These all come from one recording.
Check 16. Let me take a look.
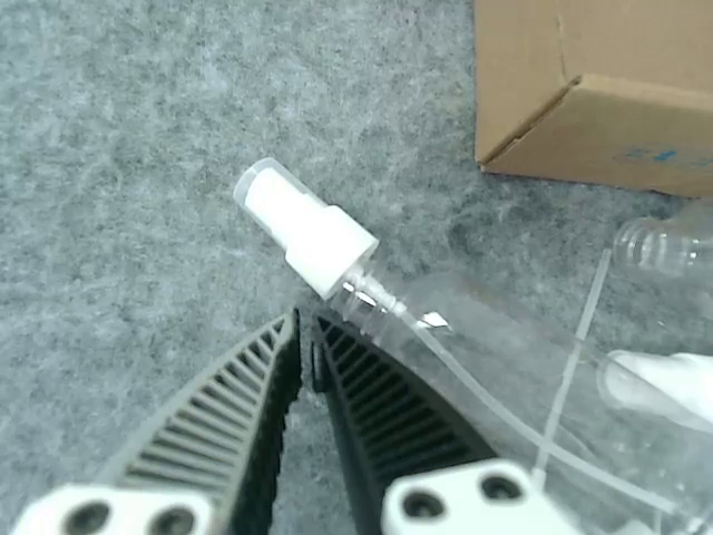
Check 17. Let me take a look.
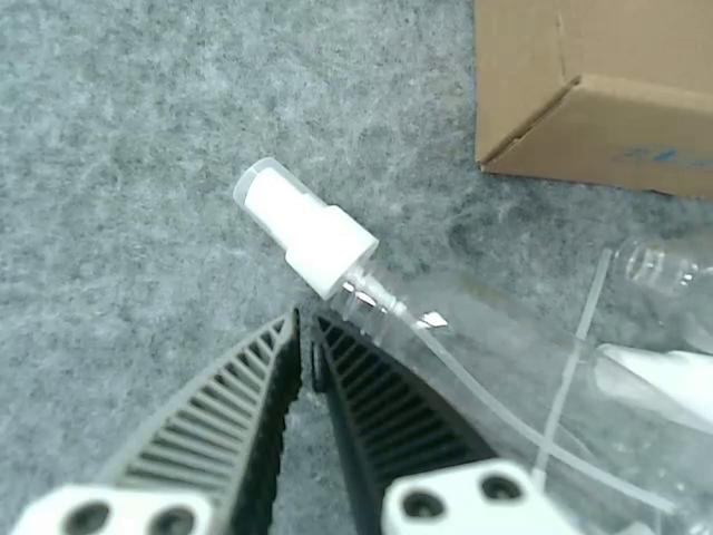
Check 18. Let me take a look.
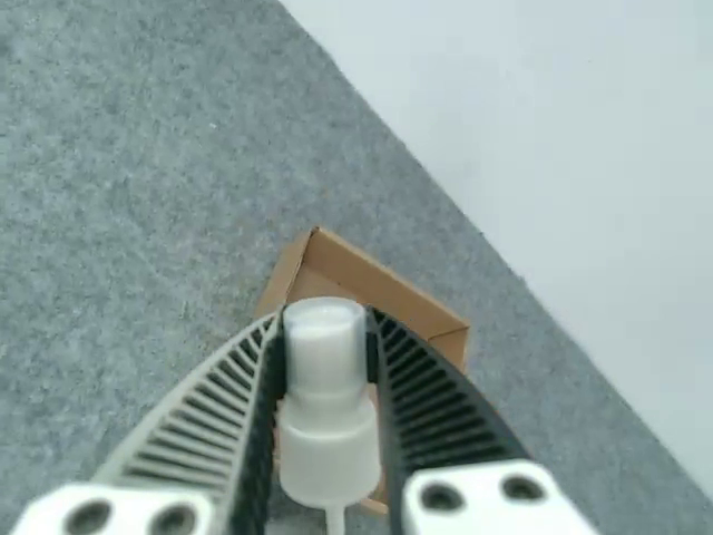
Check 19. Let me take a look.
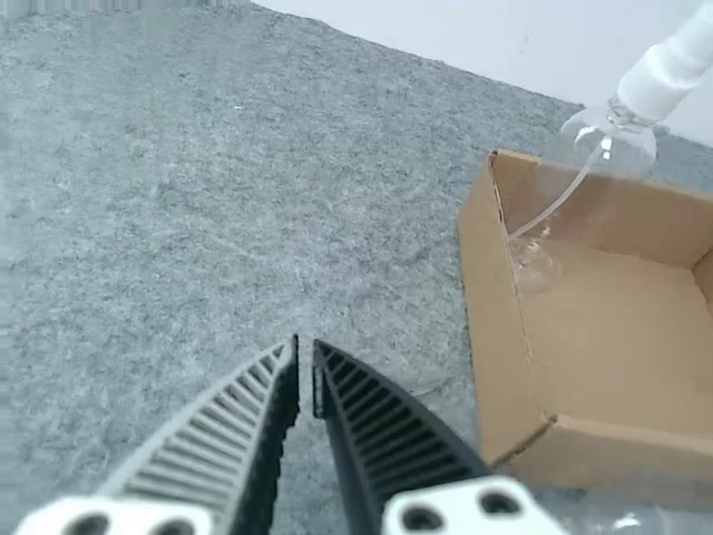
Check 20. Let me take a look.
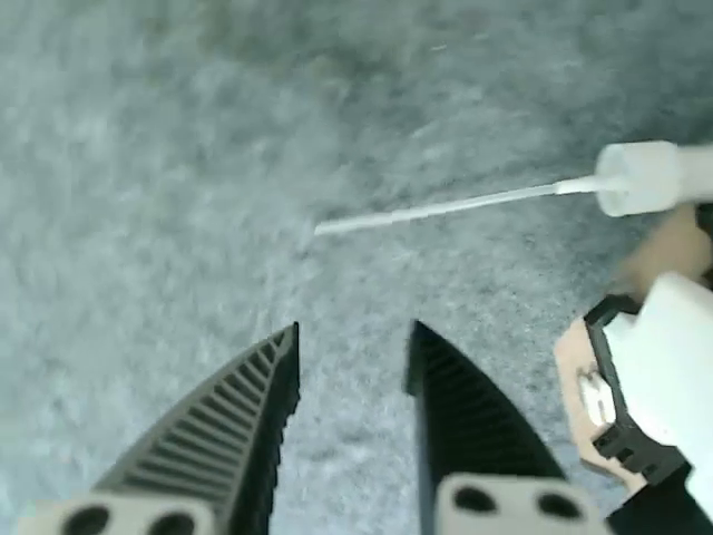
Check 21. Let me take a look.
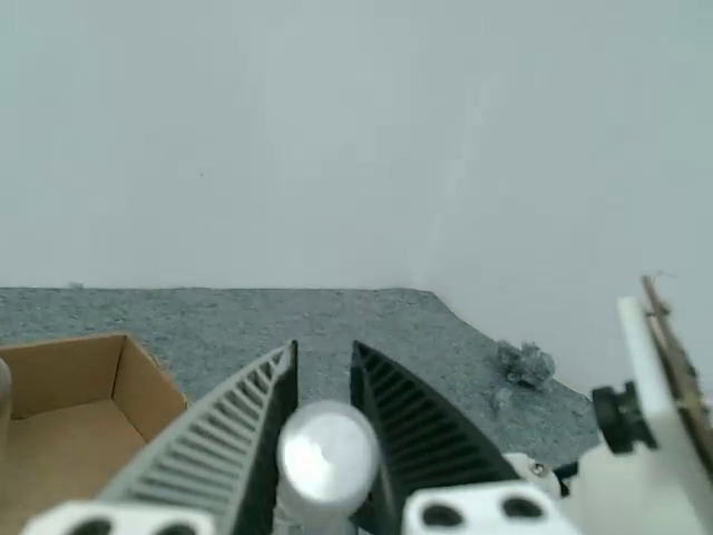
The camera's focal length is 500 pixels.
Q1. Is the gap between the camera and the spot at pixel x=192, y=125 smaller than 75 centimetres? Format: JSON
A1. {"result": true}

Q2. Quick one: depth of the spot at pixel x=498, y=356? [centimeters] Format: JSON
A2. {"result_cm": 68.5}

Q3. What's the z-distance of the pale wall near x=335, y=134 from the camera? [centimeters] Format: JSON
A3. {"result_cm": 61.0}

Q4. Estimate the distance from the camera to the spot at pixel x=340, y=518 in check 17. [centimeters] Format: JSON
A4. {"result_cm": 13.7}

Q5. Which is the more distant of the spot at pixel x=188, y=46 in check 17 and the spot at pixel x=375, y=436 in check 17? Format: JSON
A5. {"result": "spot at pixel x=188, y=46 in check 17"}

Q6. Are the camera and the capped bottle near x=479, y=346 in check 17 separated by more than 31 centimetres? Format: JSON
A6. {"result": false}

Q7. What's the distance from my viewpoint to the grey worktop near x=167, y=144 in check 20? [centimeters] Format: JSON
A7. {"result_cm": 16.2}

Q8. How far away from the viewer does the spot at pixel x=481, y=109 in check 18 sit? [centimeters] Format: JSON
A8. {"result_cm": 43.6}

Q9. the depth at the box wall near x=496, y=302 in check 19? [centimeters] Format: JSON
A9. {"result_cm": 24.8}

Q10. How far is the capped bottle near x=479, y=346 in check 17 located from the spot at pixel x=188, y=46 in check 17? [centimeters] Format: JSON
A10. {"result_cm": 12.4}

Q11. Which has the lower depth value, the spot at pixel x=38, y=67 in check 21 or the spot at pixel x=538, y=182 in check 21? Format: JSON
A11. {"result": "spot at pixel x=38, y=67 in check 21"}

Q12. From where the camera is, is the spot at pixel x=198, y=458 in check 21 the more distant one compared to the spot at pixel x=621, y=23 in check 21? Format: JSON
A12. {"result": false}

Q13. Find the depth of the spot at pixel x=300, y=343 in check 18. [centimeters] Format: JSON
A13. {"result_cm": 12.4}

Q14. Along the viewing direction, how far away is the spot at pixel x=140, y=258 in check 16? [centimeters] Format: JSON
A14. {"result_cm": 14.1}

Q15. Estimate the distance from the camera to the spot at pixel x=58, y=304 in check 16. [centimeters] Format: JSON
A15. {"result_cm": 13.6}

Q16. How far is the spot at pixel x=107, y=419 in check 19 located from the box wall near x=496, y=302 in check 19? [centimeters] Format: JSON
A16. {"result_cm": 18.4}

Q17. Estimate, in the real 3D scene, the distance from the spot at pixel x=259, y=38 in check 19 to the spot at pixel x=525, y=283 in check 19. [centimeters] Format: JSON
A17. {"result_cm": 29.4}

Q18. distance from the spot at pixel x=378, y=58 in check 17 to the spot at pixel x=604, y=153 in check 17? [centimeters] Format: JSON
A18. {"result_cm": 7.3}

